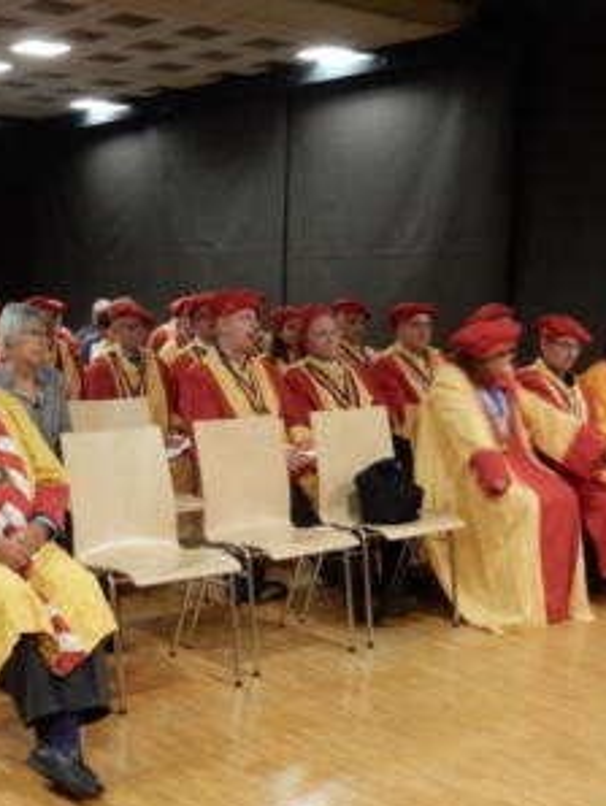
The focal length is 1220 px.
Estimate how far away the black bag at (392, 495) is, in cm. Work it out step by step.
Edges: (388, 457), (387, 525)
Real size ≈ 28.4 cm
Size in the image = √((388 − 387)² + (525 − 457)²) = 68 px
Distance from the camera = focal length × real size / size in the image = 1220 × 28.4 / 68 = 509.5 cm
